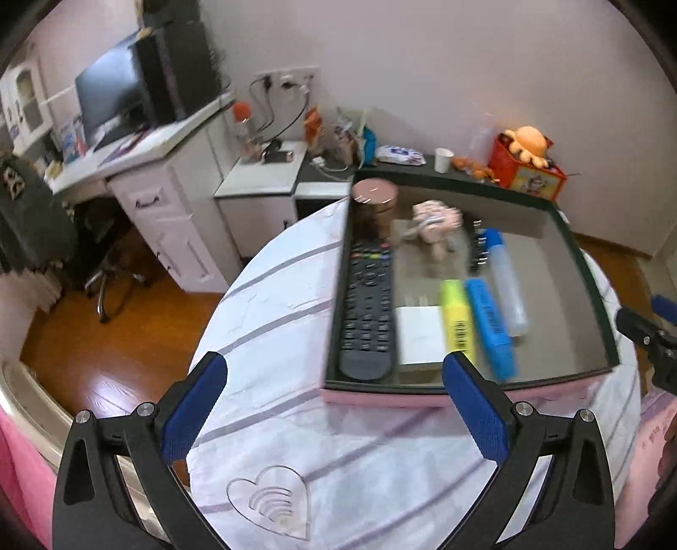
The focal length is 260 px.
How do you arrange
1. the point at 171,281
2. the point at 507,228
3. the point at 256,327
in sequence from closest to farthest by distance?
the point at 256,327 → the point at 507,228 → the point at 171,281

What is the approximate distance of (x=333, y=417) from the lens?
178 mm

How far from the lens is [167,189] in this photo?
24.95 inches

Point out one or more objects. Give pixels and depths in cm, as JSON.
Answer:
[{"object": "blue cap", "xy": [493, 238], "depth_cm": 25.1}, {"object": "white striped cloth", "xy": [271, 339], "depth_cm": 21.7}]

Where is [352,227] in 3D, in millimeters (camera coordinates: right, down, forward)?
(20, -51, 257)

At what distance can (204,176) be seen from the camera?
2.515 feet

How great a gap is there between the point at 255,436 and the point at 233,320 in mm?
110

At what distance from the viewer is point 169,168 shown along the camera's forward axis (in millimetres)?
585

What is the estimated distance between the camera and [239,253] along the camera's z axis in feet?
3.600

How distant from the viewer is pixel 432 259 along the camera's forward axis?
10.32 inches

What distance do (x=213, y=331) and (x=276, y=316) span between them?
0.214ft

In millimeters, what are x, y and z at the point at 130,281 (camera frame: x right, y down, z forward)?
(-1157, 17, 1169)

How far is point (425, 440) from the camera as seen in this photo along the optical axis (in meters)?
0.162

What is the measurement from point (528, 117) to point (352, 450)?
1.316 meters

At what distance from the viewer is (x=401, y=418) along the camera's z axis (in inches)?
6.87

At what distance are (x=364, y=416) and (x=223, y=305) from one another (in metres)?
0.170

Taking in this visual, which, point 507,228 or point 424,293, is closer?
point 424,293
